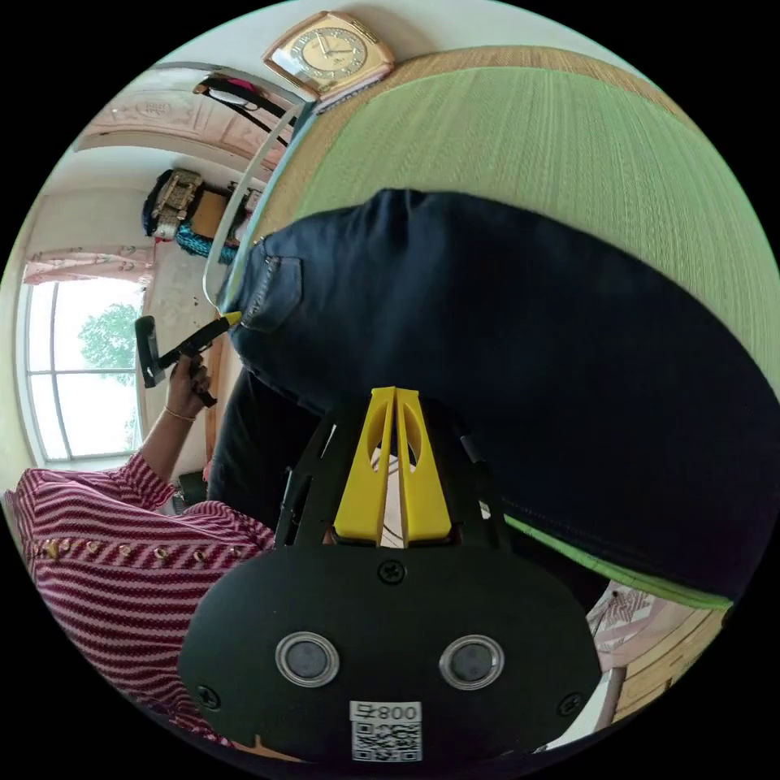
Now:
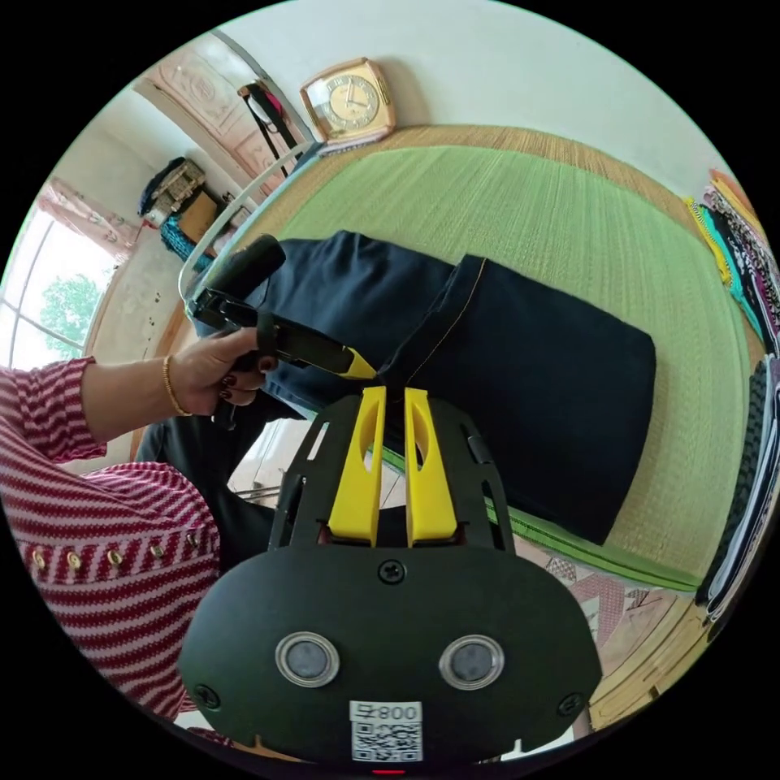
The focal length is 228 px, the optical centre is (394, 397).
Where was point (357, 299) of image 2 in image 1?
[435, 290]
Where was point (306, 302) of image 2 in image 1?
[357, 294]
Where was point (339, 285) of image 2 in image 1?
[399, 264]
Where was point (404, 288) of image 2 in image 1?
[506, 269]
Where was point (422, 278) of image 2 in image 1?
[529, 250]
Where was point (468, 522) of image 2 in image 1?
on the gripper
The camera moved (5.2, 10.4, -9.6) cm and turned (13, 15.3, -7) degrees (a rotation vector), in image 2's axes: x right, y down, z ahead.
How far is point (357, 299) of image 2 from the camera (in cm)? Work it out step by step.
Same point in image 1: (435, 290)
Lens distortion: too large to triangulate
Depth ≈ 35.8 cm
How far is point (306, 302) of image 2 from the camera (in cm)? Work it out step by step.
Same point in image 1: (357, 294)
Lens distortion: too large to triangulate
Depth ≈ 40.1 cm
